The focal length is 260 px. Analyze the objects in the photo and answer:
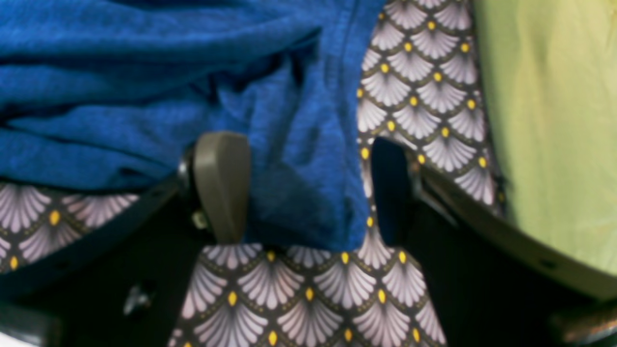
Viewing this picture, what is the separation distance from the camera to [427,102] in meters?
0.175

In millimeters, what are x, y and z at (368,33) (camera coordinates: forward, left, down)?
(172, -38, -92)

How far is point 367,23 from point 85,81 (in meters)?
0.158

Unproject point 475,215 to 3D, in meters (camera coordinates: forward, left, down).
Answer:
(0.067, -0.043, 0.011)

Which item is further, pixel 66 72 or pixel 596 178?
pixel 596 178

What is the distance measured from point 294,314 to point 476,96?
0.178 m

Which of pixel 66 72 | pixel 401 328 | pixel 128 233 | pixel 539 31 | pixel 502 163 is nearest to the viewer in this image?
pixel 128 233

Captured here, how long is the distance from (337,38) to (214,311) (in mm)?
168

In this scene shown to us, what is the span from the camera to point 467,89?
178 mm

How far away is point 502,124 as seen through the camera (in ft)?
0.560

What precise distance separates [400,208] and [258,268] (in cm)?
8.1

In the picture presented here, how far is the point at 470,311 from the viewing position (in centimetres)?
6.5

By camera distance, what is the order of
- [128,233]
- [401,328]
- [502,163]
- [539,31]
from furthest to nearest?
[539,31], [502,163], [401,328], [128,233]

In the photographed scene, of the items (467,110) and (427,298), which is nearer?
(427,298)

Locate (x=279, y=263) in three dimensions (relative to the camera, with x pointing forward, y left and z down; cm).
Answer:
(13.6, 1.5, 4.6)

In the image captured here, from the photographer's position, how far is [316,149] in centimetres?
13.6

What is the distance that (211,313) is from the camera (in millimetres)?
123

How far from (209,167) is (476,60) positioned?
0.198 meters

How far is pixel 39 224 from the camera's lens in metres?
0.115

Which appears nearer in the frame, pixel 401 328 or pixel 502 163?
pixel 401 328

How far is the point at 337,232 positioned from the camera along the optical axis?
129 millimetres

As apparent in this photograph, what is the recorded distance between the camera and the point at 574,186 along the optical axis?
0.180 m

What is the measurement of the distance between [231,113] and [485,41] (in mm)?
179
